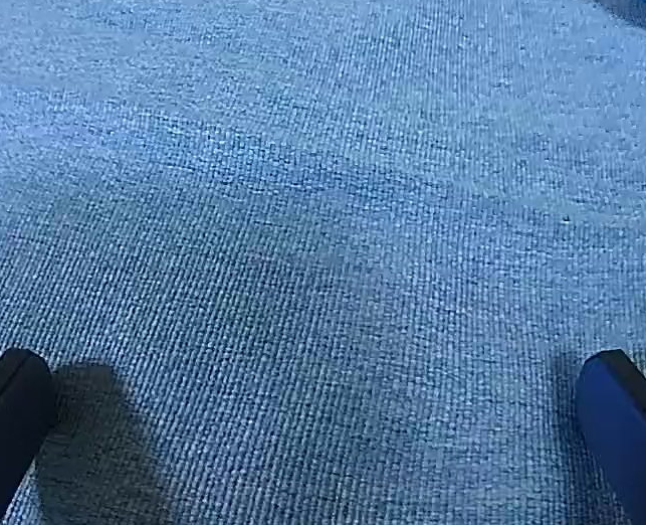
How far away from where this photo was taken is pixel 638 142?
0.148 meters

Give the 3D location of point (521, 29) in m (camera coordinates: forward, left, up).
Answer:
(0.180, -0.064, 0.073)

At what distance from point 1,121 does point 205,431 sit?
11.5cm

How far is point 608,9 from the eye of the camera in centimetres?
18.7

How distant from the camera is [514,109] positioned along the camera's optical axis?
158 millimetres

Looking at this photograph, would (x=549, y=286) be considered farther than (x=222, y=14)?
No

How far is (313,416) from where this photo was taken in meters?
0.109

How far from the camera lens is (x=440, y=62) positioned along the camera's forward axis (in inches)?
6.71

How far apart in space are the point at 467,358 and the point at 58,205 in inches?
3.92

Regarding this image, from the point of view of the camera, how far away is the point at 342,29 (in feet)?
0.593

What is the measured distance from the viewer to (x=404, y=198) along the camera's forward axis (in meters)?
0.139

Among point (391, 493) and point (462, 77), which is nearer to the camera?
point (391, 493)

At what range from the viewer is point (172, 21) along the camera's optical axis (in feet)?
0.614

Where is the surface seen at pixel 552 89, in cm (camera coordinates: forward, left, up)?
(16.2, -6.6, 4.8)

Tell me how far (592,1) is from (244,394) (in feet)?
0.584

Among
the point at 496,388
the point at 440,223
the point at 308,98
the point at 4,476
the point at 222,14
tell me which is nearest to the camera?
the point at 4,476

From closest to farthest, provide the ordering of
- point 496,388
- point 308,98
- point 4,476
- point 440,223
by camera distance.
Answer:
point 4,476, point 496,388, point 440,223, point 308,98

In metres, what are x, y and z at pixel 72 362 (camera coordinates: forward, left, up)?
(0.115, 0.049, -0.021)

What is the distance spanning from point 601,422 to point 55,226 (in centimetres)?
12.2

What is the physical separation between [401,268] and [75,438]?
2.87 inches

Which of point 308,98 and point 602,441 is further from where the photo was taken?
point 308,98

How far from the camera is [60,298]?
0.124m

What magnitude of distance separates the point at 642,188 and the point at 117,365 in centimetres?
12.6
